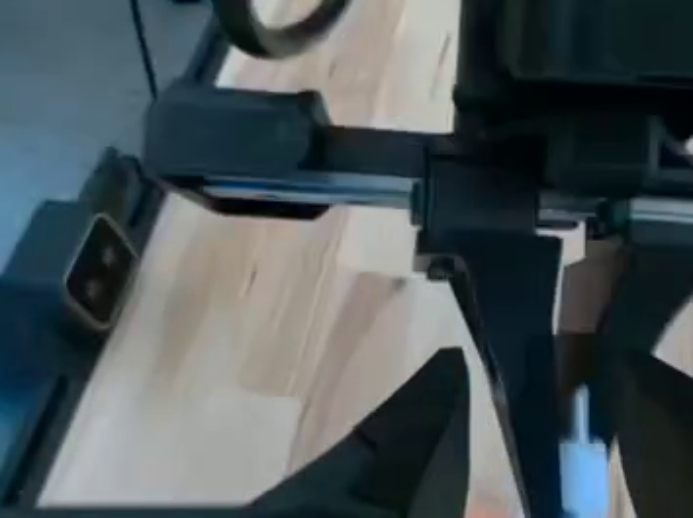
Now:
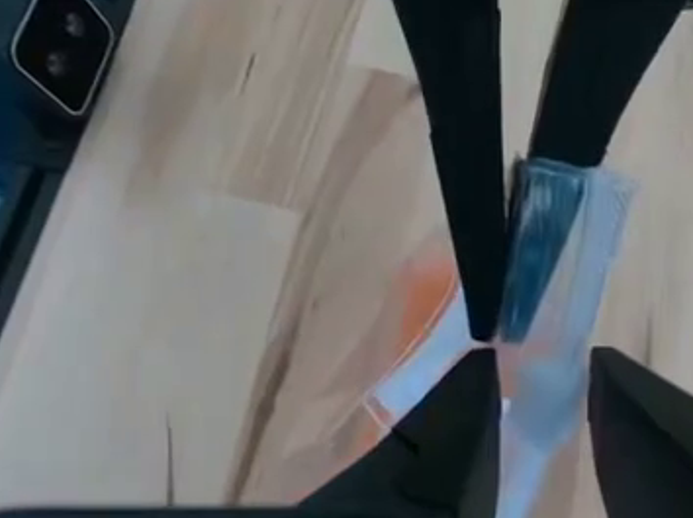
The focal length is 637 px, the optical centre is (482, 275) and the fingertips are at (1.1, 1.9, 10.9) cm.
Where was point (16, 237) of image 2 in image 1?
[41, 442]
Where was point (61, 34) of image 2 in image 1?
[99, 265]
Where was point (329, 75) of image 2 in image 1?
[323, 276]
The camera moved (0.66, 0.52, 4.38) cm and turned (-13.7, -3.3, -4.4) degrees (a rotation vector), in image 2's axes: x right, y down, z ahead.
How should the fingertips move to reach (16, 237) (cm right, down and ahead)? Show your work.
Same point in image 1: (41, 442)
Lens distortion: small
Corrected for the turn = (41, 442) rotated by (13.7, 3.3, 4.4) degrees = (99, 252)
Disparity in x = 99 - 16 = 83 px
Pixels from centre = 99 - 482 = -383 px
Depth = (focal length · move right - pixels from centre · move ahead) / disparity = (637 · 0.66 - (-383) · 4.38) / 83 = (420.42 - (-1677.54)) / 83 = 2097.96 / 83 = 25.3 cm
Right of the camera ≈ -18.8 cm
Down from the camera ≈ -1.5 cm
From the fingertips = (right, down, depth) - fingertips = (-18.8, -1.5, 25.3) - (1.1, 1.9, 10.9) = (-19.9, -3.4, 14.4) cm
Would closing now pinch that exact spot? no
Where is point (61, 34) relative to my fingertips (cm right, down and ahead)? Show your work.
Same point in image 1: (99, 265)
Lens distortion: small
Corrected for the turn = (99, 265) rotated by (13.7, 3.3, 4.4) degrees = (142, 83)
Disparity in x = 142 - 61 = 81 px
Pixels from centre = 142 - 482 = -340 px
Depth = (focal length · move right - pixels from centre · move ahead) / disparity = (637 · 0.66 - (-340) · 4.38) / 81 = (420.42 - (-1489.2)) / 81 = 1909.62 / 81 = 23.6 cm
Right of the camera ≈ -15.8 cm
Down from the camera ≈ -9.1 cm
From the fingertips = (right, down, depth) - fingertips = (-15.8, -9.1, 23.6) - (1.1, 1.9, 10.9) = (-16.9, -11.0, 12.7) cm
Would closing now pinch that exact spot? no
